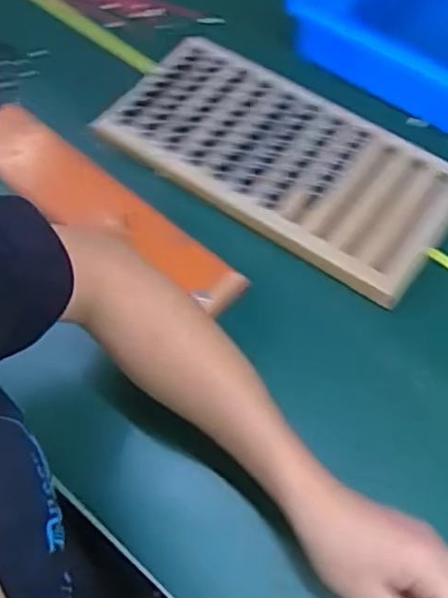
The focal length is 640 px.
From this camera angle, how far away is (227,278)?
59.7cm

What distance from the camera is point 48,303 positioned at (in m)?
0.43

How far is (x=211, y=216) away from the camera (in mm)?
635

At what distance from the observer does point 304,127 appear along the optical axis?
652 mm

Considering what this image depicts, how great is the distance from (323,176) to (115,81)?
0.26m

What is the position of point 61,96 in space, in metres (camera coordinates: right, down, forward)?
(-0.174, -0.216, 0.698)

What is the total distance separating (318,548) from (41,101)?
53.1cm

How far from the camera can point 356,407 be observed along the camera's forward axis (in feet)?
1.86

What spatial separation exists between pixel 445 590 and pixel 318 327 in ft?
0.81

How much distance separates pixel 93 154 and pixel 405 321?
35.3cm

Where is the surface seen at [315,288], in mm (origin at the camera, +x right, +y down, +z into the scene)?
(85, -10, 602)

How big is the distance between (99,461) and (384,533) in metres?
0.24

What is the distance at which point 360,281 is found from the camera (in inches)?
23.19

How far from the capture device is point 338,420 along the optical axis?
0.56 m

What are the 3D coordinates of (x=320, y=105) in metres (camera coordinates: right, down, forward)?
(0.100, -0.201, 0.666)

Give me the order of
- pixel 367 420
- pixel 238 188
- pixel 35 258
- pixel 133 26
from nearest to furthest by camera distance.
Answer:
pixel 35 258, pixel 367 420, pixel 238 188, pixel 133 26

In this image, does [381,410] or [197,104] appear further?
[197,104]

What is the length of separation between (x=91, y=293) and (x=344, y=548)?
24.7cm

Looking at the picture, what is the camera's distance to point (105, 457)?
0.54 meters

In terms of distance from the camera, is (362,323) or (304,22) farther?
(304,22)

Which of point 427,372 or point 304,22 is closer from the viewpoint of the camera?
point 427,372

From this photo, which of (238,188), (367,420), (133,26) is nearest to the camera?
(367,420)

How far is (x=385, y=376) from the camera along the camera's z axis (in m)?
0.57
